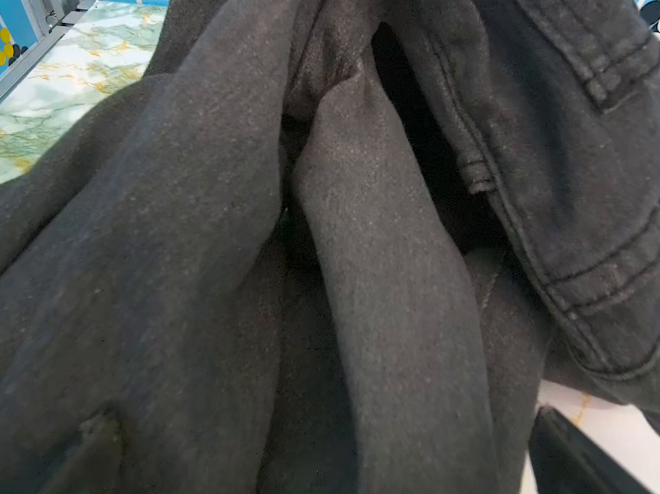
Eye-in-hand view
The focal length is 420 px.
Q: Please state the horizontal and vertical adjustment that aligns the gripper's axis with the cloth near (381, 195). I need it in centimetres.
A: right by 1.8 centimetres, then up by 3.5 centimetres
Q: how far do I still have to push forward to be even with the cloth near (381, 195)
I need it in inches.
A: about 1.6 inches
